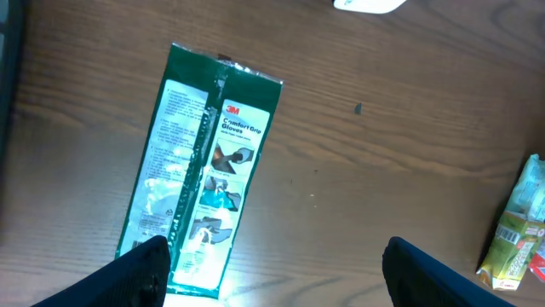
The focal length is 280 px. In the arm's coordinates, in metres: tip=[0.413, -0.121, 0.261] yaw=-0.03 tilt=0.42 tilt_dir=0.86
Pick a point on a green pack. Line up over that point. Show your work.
Green pack: at (204, 170)
Where the gripper would land: (216, 154)
Offset right in the picture ≈ -0.014 m
Offset up in the picture ≈ -0.019 m
Picture right, in the arm's axes = (cos(yaw), sin(yaw)) = (cos(-0.03), sin(-0.03)) = (1.000, -0.030)
Picture up, in the arm's axes = (-sin(yaw), cos(yaw)) = (0.030, 1.000)
Move = offset right × picture right + offset up × picture up = -0.014 × (1.000, -0.030) + (-0.019) × (0.030, 1.000) = (-0.015, -0.019) m
Goal = tip + move = (0.413, -0.121) + (-0.015, -0.019) = (0.398, -0.140) m
Length of the move = √((-0.015)² + (-0.019)²) = 0.024 m
Lined up before moving (within 0.02 m)? 0.024 ≥ 0.02, so no
